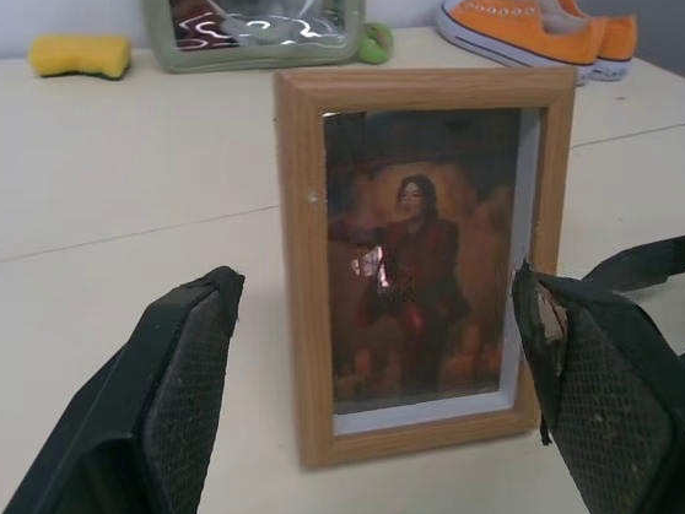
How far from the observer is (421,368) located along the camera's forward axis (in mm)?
209

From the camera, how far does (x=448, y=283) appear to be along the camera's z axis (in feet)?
0.64

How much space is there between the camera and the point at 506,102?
172 mm

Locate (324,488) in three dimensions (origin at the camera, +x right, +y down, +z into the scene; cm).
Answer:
(-0.8, 9.9, 20.7)

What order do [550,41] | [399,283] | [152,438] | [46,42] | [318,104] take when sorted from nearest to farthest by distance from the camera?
[152,438] → [318,104] → [399,283] → [46,42] → [550,41]

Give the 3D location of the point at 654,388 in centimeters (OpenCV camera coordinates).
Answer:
(4.0, 1.7, 6.2)

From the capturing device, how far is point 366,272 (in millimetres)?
187

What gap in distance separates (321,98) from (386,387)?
0.12 meters

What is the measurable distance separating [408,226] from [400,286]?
0.02 m

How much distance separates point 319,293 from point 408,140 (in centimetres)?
6.4

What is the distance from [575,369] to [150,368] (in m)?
0.07

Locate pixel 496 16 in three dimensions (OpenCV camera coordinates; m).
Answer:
(0.216, -0.338, 0.666)

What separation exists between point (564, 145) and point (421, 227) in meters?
0.06

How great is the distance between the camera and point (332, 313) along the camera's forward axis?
188 millimetres

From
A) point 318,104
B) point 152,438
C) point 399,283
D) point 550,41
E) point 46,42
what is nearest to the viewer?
point 152,438

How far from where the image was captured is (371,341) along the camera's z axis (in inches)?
7.78

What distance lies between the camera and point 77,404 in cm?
6.3

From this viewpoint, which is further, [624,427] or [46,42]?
[46,42]

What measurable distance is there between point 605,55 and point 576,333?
691 mm

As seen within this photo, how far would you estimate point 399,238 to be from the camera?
0.19 metres

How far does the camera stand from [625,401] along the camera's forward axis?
6.6 centimetres

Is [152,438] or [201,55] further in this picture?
[201,55]

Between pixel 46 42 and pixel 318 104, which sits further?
pixel 46 42
